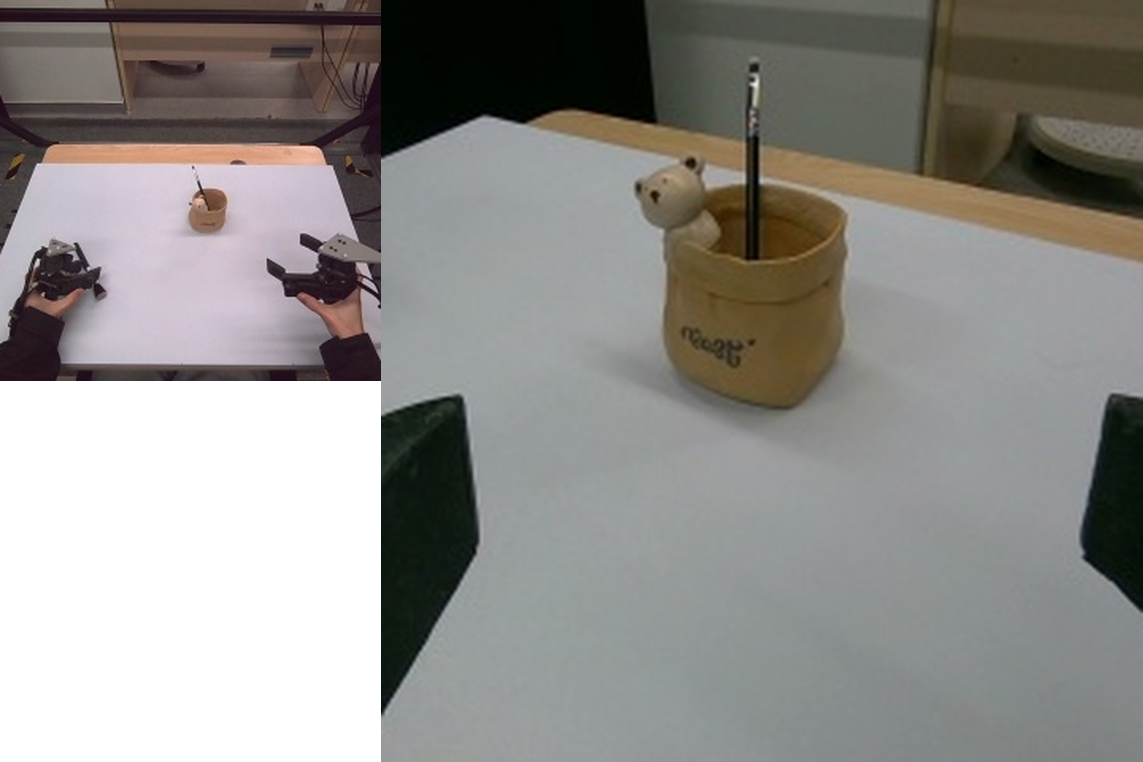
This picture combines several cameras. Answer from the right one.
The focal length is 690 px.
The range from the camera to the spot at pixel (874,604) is 23.6 centimetres.
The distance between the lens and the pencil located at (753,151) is 31.6 centimetres.
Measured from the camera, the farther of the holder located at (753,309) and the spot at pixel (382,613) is the holder located at (753,309).
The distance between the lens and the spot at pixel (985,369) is 33.1 centimetres.
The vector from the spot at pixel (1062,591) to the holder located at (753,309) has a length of 15.0 centimetres.
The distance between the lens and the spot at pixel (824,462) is 28.9 centimetres.
